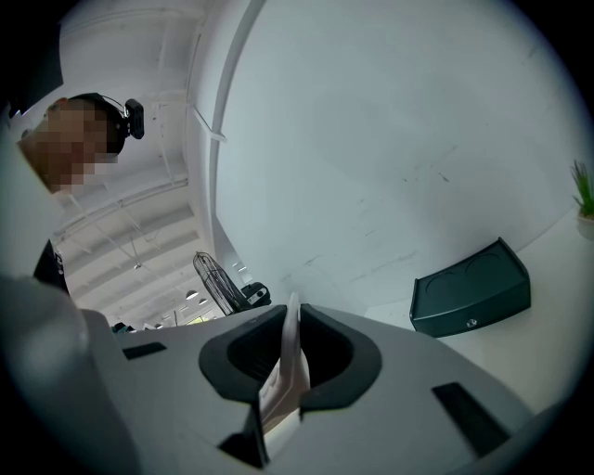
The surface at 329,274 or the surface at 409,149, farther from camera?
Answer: The surface at 329,274 is further.
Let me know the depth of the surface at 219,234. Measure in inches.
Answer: About 85.0 inches from the camera.
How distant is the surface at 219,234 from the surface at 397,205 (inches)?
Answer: My estimate is 93.7 inches.
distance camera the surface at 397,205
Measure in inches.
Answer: It's about 12.3 inches away.
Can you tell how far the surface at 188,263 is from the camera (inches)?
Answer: 188.3 inches or so.
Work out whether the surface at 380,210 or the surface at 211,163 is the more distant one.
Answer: The surface at 211,163 is farther.
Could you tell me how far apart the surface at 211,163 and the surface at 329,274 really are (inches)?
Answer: roughly 50.7 inches
